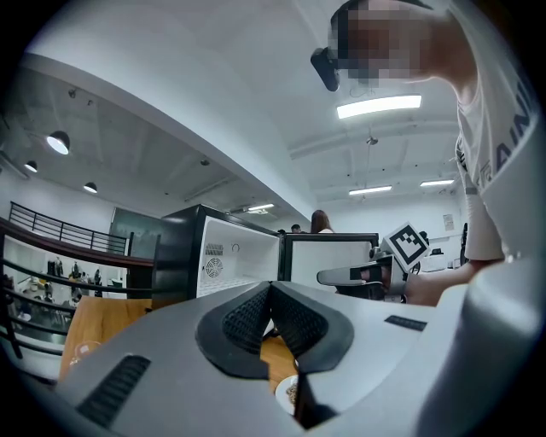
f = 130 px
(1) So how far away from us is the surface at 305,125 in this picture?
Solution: 2.28 m.
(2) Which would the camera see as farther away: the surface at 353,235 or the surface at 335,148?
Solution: The surface at 335,148.
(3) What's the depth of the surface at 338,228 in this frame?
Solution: 4.46 m.
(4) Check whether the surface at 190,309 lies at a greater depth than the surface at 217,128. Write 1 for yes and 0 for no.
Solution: 0
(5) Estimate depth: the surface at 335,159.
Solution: 2.97 m.
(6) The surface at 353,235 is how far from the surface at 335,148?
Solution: 2.84 m.
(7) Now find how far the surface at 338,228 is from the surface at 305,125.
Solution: 3.61 m.
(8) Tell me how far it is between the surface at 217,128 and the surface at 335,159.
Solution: 2.91 m.
